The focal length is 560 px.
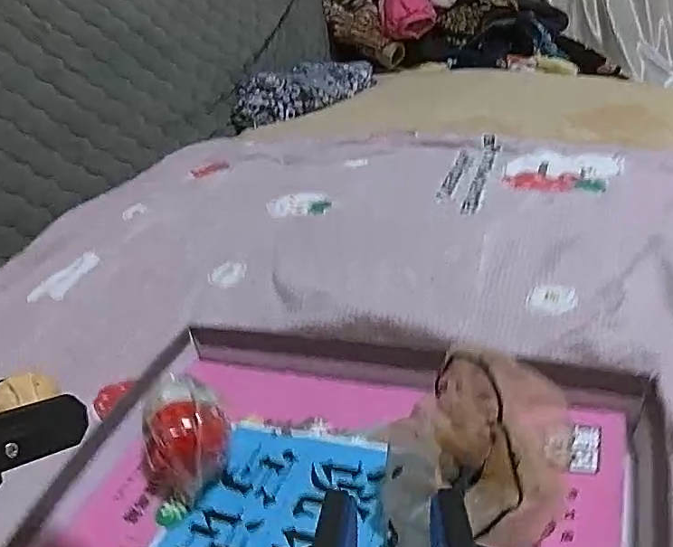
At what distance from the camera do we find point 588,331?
335 millimetres

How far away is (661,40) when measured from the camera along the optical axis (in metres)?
1.84

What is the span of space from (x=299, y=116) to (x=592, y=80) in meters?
0.71

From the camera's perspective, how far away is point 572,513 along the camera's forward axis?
0.23m

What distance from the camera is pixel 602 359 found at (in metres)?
0.31

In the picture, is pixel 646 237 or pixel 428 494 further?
pixel 646 237

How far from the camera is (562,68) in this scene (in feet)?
5.14

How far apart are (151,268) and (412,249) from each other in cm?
25.3

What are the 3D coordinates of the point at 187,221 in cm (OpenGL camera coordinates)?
(-16.9, 6.1, -61.6)

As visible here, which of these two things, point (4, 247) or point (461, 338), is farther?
point (4, 247)

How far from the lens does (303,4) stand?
1.48m

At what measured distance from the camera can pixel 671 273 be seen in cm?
37.2

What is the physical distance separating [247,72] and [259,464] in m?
1.13

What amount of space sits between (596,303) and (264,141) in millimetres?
679

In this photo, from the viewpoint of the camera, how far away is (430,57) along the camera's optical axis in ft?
5.26

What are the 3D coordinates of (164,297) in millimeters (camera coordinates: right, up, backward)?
(-153, -17, -478)

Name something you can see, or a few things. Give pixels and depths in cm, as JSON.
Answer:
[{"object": "pink tray", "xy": [640, 456], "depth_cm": 24.1}]

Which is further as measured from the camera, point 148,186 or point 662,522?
point 148,186
